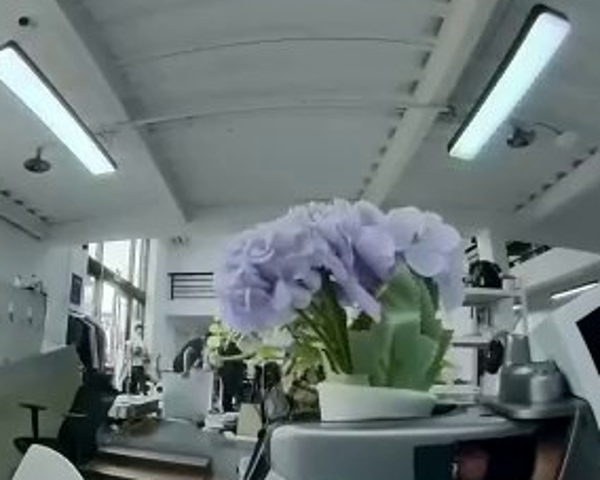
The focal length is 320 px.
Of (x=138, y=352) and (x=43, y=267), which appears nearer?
(x=43, y=267)

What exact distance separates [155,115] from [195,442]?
319.7 centimetres

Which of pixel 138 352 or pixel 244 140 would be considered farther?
pixel 138 352

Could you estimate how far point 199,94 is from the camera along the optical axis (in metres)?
2.08

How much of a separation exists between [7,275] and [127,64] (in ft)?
8.37

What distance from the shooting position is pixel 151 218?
3.32 m

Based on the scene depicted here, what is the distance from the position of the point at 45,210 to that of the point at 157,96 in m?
2.17

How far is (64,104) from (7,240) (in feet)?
7.24

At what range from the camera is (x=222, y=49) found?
181.4cm

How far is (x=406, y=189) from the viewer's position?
3513 mm

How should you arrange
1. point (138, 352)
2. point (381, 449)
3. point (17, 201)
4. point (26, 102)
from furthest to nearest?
1. point (138, 352)
2. point (17, 201)
3. point (26, 102)
4. point (381, 449)

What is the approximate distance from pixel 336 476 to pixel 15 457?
272.5 centimetres

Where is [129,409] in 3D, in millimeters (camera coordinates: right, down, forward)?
(-2003, 2077, 3175)

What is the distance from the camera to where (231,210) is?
11.438 feet

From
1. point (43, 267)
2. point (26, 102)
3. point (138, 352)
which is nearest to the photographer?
point (26, 102)

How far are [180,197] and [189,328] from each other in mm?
3313

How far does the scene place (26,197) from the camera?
2594 millimetres

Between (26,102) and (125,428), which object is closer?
(26,102)

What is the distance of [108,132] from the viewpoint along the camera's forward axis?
2166 millimetres

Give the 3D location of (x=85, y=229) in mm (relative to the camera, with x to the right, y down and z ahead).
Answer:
(-2416, -255, 3215)

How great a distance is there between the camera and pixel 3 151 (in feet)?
6.40

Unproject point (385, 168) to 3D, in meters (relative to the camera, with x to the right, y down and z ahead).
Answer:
(0.730, -0.609, 2.971)

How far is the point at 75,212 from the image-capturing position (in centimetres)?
310.2
